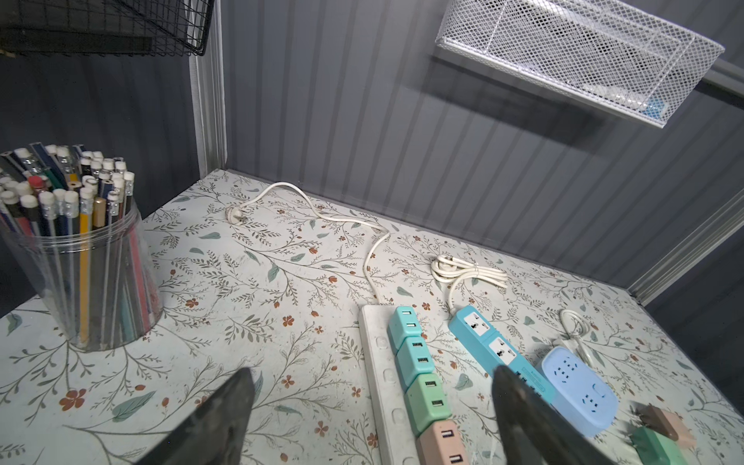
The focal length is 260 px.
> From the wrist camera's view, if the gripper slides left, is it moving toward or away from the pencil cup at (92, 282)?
toward
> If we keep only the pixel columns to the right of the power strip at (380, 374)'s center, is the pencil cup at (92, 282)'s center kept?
no
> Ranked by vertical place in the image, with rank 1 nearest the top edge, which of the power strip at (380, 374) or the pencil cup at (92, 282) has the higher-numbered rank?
the power strip
